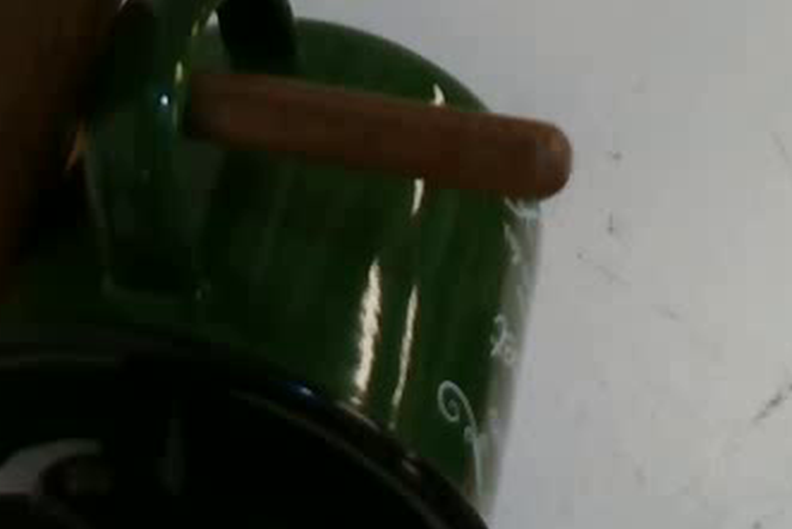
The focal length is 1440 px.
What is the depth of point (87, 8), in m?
0.157
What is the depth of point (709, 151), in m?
0.385
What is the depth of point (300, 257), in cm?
19.4
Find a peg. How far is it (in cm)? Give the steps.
Location: (379, 135)
Endpoints: (193, 101), (570, 167)
Size in pixels = sqrt((570 - 193)**2 + (167 - 101)**2) = 383 px
Actual size ~ 4.5 cm
Distance = focal length * actual size / size in pixels = 1440 * 4.5 / 383 = 16.9 cm
